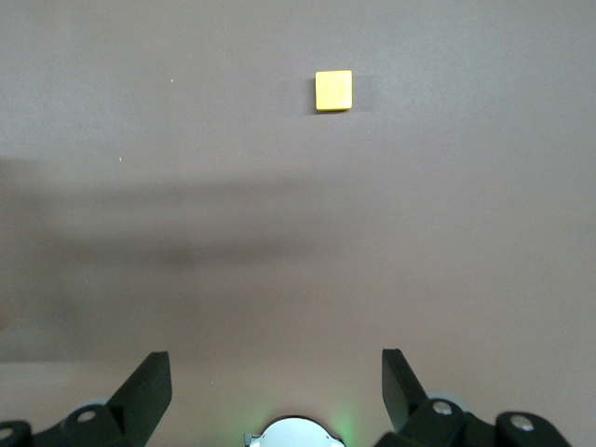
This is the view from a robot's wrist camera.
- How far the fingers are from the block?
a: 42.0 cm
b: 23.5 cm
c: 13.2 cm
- a
